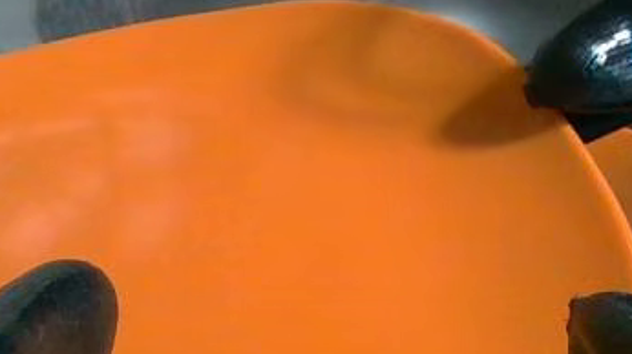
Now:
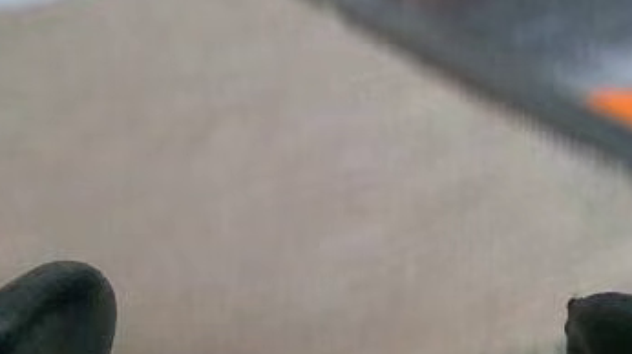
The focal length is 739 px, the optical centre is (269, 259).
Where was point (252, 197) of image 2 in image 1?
out of view
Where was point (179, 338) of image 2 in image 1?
out of view
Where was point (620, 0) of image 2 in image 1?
out of view
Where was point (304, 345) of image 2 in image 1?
out of view
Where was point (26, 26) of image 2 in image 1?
out of view
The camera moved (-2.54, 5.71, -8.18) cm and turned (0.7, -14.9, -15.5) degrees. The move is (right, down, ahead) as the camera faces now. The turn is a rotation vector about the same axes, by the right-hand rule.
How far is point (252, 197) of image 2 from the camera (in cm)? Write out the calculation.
In image 1: out of view, so can't triangulate
Estimated depth ≈ 21.5 cm
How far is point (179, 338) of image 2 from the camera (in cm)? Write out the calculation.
In image 1: out of view, so can't triangulate
Estimated depth ≈ 17.3 cm
